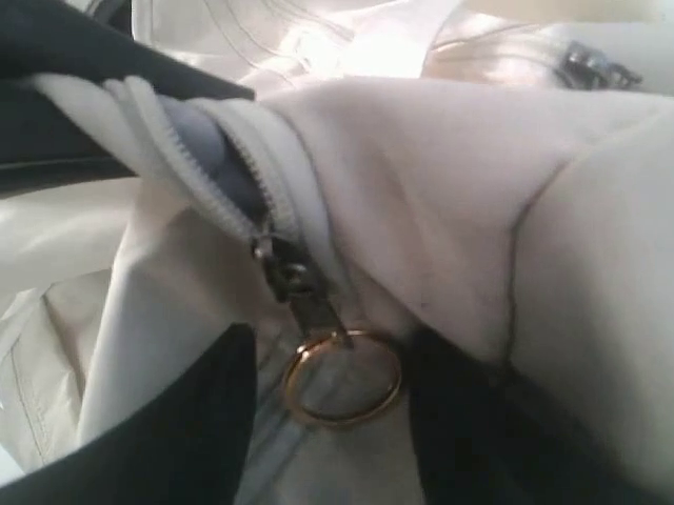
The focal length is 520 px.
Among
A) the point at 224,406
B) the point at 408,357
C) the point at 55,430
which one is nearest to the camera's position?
the point at 224,406

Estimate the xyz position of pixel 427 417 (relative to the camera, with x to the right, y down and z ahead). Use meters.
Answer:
(0.018, 0.036, 0.102)

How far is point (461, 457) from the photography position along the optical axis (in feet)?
0.266

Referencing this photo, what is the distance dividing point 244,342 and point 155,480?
0.044 metres

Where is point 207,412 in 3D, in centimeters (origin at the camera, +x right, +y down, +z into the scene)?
(-2.0, 2.8, 8.1)

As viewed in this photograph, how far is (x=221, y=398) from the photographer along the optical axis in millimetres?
88

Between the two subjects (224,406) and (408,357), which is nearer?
(224,406)

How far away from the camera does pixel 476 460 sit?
0.074 meters

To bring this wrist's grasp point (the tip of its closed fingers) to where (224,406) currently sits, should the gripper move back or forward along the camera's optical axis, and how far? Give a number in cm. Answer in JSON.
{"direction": "back", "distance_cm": 3.1}

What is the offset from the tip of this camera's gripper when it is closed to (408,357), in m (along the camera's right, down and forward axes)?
(0.017, -0.004, -0.005)

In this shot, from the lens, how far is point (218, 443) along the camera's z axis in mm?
86

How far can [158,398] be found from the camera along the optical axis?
0.084 metres

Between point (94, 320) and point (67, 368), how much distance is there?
1.16 inches

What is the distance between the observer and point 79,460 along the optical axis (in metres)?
0.065

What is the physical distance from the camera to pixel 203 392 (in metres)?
0.085

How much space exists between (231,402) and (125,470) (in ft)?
0.102

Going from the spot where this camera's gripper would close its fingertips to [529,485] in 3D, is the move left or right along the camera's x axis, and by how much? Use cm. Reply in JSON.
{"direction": "right", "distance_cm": 2.4}

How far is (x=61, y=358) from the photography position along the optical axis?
0.304m

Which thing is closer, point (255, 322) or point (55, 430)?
point (255, 322)

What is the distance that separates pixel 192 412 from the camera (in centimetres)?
8.0

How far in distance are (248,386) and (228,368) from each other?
0.55 inches

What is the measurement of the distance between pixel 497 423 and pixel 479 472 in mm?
10

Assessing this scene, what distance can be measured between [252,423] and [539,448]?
0.205ft

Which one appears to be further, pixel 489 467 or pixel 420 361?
pixel 420 361

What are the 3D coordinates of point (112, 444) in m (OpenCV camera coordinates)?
(-0.030, 0.028, 0.070)

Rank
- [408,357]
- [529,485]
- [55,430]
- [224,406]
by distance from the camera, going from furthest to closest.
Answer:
[55,430], [408,357], [224,406], [529,485]

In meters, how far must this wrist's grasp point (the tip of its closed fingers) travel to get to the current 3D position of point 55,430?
0.235
